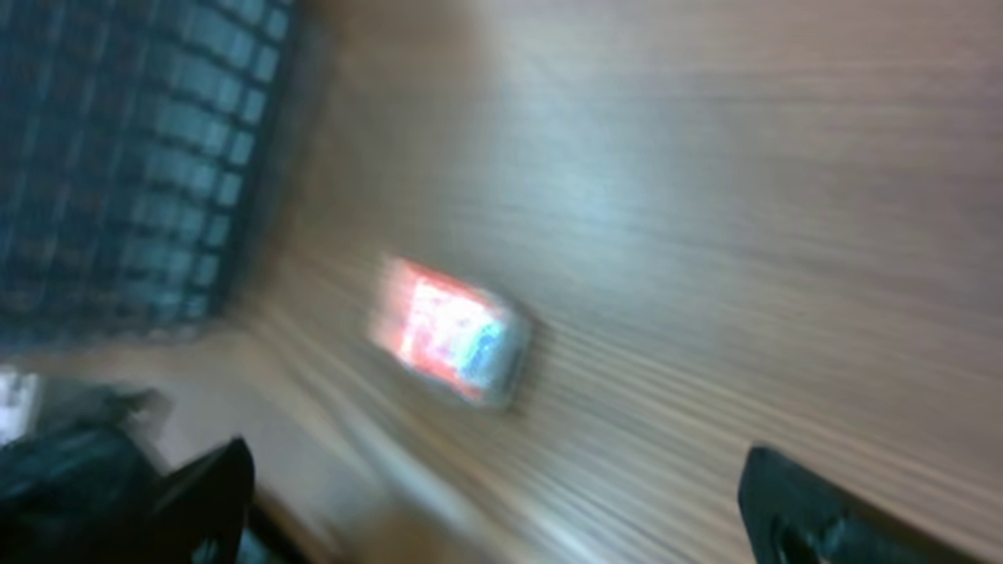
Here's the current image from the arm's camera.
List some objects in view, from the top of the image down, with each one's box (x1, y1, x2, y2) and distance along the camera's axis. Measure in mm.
black mesh basket: [0, 0, 299, 352], 361 mm
red and white packet: [370, 257, 528, 407], 273 mm

